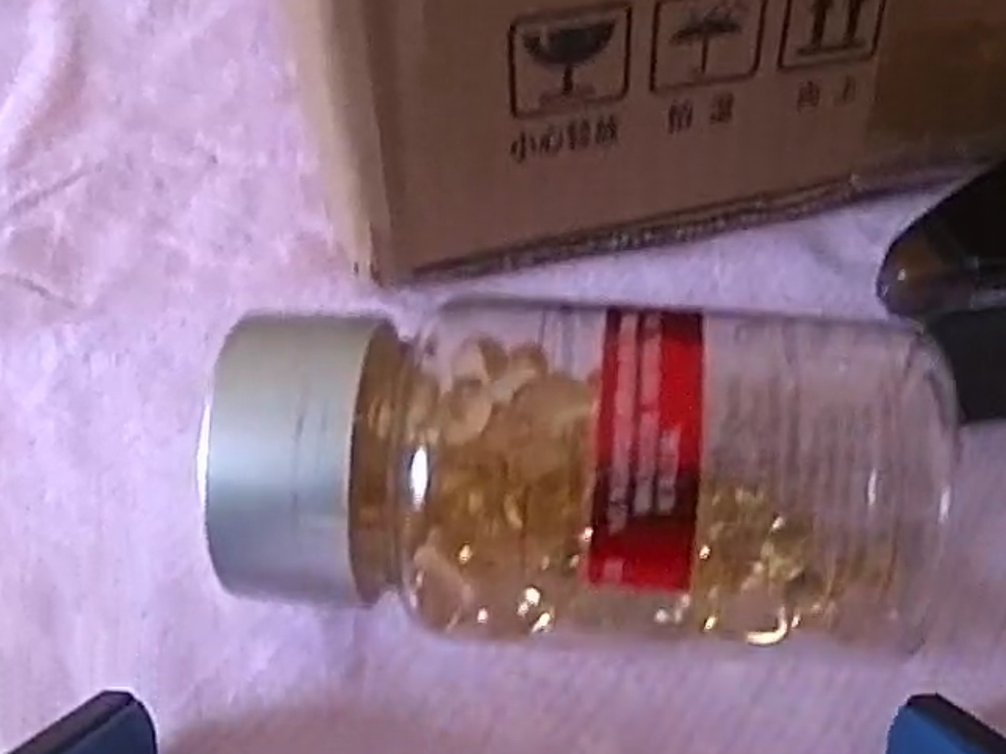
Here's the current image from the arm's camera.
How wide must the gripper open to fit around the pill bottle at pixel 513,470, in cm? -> I'd estimate 4.0 centimeters.
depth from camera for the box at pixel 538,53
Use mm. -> The box at pixel 538,53 sits about 172 millimeters away.
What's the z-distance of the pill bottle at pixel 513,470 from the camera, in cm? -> Depth: 13.4 centimeters.
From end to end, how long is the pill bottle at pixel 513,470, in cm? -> My estimate is 9.2 centimeters.
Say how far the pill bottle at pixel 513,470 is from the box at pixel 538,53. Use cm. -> Straight line: 7.3 centimeters.
